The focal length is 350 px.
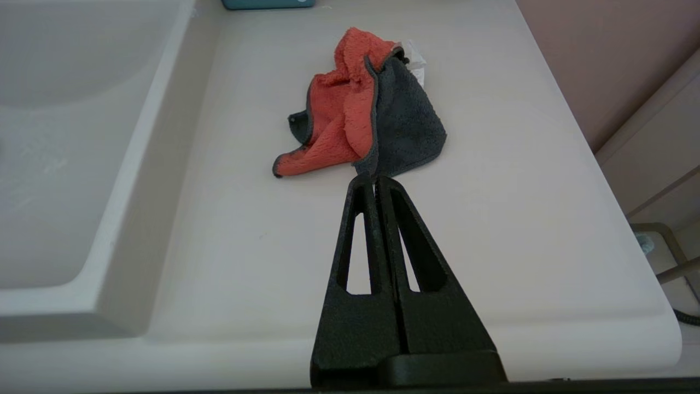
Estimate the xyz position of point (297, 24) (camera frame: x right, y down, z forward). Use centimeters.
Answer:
(-6.6, -21.2, 42.7)

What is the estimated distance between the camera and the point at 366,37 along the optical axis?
1.096 ft

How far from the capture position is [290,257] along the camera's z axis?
27.8 cm

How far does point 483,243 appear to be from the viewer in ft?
0.920

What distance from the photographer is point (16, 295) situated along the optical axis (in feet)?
0.709

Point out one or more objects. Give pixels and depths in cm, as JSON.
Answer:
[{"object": "counter", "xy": [273, 230], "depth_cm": 29.0}, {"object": "towel", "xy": [361, 109], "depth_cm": 30.3}]

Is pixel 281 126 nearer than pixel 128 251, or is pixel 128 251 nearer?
pixel 128 251

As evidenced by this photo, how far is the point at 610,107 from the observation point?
2.164ft

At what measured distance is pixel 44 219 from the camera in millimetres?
357

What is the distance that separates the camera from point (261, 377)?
23.4cm

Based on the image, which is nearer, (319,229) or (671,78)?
(319,229)

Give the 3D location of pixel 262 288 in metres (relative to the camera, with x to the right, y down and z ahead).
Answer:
(-0.068, 0.068, 0.266)

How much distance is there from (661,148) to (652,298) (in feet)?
1.640

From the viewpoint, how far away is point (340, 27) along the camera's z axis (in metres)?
0.421

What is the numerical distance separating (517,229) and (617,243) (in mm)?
77

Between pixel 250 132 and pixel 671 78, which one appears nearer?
pixel 250 132

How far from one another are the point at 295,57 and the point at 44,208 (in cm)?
30.9
